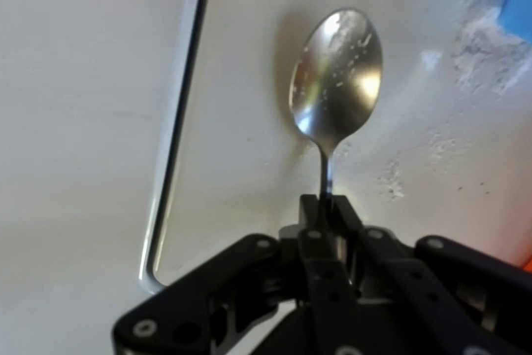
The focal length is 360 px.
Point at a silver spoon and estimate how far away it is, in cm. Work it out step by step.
Pixel: (338, 78)
Opposite edges: (291, 82), (368, 118)
Size in pixels = √((368 - 291)² + (118 - 82)²) = 85 px
Physical size ≈ 3.6 cm
Distance from the camera = focal length · physical size / size in pixels = 360 · 3.6 / 85 = 15.2 cm
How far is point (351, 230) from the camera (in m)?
0.136
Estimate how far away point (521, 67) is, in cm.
16.8
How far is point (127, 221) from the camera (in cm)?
16.7
